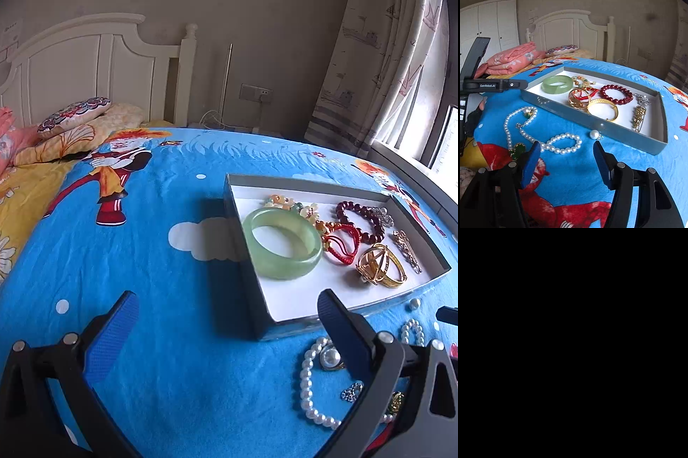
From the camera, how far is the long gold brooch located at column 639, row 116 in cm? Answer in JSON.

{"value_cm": 17.9}

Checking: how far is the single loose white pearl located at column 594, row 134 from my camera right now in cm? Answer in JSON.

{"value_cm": 15.0}

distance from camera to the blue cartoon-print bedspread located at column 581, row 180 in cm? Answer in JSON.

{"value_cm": 11.0}

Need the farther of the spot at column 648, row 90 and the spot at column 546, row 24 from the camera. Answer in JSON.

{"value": "spot at column 546, row 24"}

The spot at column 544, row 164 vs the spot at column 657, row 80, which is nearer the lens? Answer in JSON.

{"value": "spot at column 544, row 164"}

